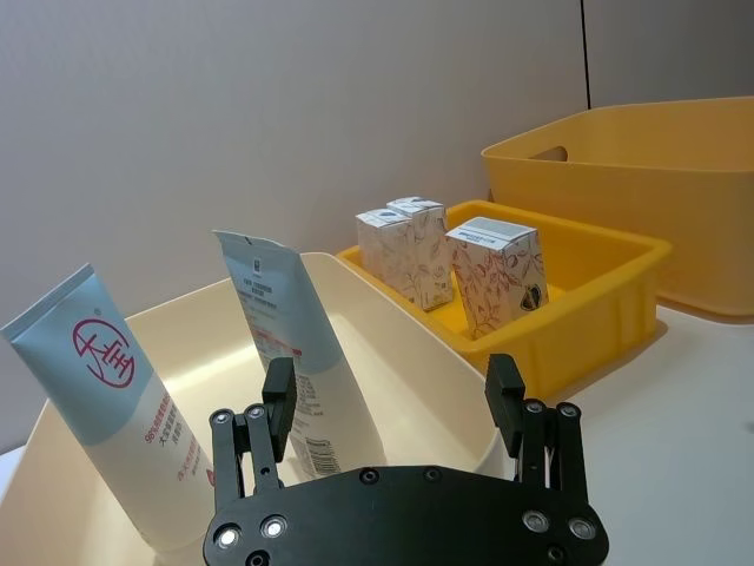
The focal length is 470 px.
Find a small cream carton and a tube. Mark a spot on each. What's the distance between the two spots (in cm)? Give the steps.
Small cream carton: pixel (496, 254), depth ≈ 31.0 cm
Tube: pixel (74, 341), depth ≈ 21.0 cm
Gap across the image ≈ 22.3 cm
Depth gap = 31.0 - 21.0 = 10.0 cm
Total distance = √(gap across the image² + depth gap²) = √(22.3² + 10.0²) = 24.4 cm
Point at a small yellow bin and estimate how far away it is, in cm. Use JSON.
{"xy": [597, 315], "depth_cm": 30.4}
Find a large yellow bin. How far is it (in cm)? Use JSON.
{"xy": [663, 170], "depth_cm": 31.9}
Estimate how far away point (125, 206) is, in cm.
41.2
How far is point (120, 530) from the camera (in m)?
0.303
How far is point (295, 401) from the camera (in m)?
0.173
